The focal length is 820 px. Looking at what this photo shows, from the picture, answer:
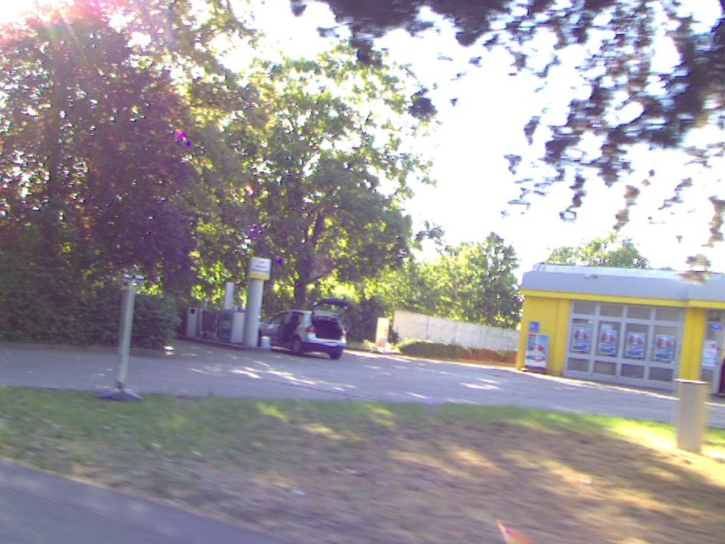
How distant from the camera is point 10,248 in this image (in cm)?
1899

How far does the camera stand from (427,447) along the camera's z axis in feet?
30.9

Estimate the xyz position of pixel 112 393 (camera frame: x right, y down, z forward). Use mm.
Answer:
(-4092, 1912, 13151)

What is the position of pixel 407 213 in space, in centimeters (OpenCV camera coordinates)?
(217, -274, 4099)

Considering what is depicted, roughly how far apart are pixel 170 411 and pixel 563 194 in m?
5.59

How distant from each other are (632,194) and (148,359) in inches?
507

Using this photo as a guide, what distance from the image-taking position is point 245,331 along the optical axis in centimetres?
2614

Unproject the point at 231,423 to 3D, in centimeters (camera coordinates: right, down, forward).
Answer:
(-163, 181, 1000)

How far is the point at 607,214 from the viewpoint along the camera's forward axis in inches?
439

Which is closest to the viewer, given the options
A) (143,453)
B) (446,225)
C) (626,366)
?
(143,453)

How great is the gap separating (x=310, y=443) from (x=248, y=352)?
55.5 feet

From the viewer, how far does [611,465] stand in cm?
926

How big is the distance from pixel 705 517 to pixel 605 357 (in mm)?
25082

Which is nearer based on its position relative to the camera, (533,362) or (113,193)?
(113,193)

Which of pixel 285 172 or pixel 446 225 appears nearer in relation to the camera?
pixel 285 172

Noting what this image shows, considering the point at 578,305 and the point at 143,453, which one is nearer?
the point at 143,453

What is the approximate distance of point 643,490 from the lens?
322 inches

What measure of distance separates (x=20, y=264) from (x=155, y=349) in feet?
12.2

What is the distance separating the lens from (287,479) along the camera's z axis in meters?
7.01

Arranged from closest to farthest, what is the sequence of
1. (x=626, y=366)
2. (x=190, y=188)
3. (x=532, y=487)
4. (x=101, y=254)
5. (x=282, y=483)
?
(x=282, y=483)
(x=532, y=487)
(x=101, y=254)
(x=190, y=188)
(x=626, y=366)

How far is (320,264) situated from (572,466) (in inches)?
1136

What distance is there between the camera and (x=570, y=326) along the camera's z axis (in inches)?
1272

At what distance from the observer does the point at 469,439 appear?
399 inches
